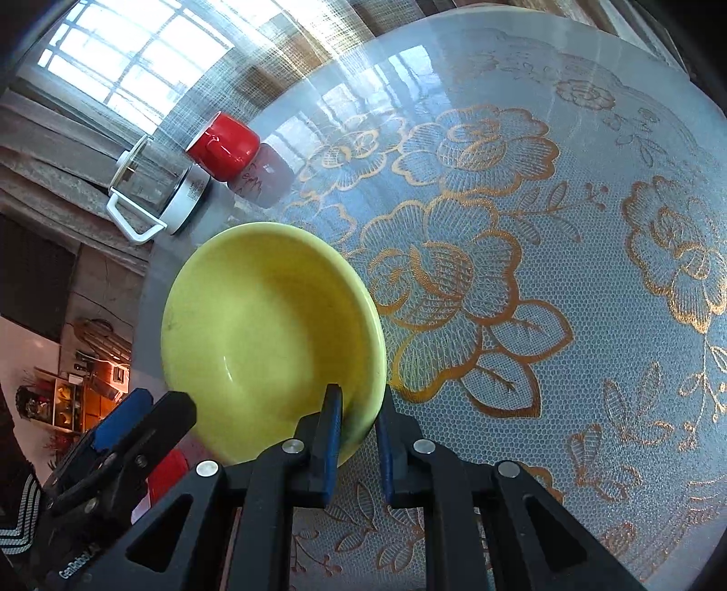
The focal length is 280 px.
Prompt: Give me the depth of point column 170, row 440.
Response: Looks like 9.0 centimetres.

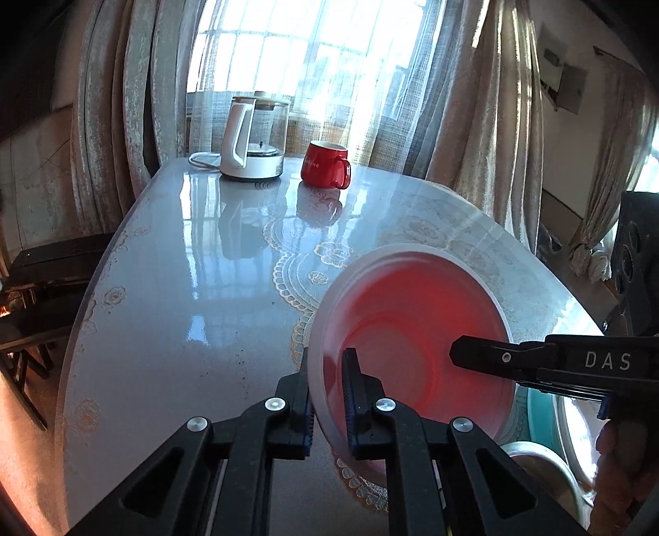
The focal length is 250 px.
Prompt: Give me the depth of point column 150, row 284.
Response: Looks like 20.6 centimetres.

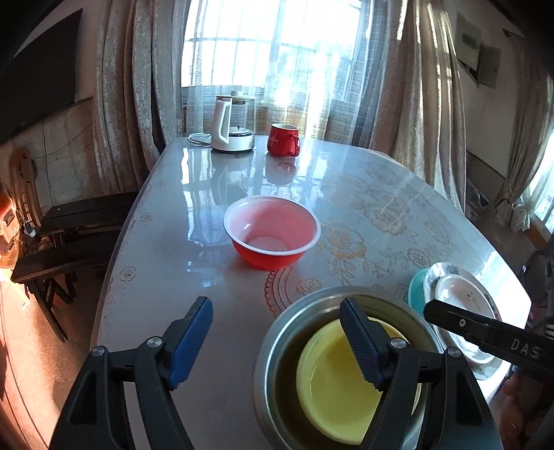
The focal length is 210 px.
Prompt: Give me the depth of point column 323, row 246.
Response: Looks like 31.2 centimetres.

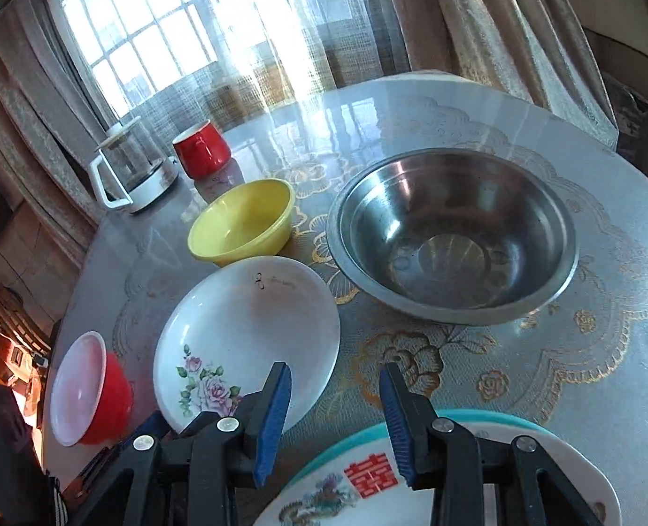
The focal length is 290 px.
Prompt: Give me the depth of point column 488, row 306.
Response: Looks like 17.5 centimetres.

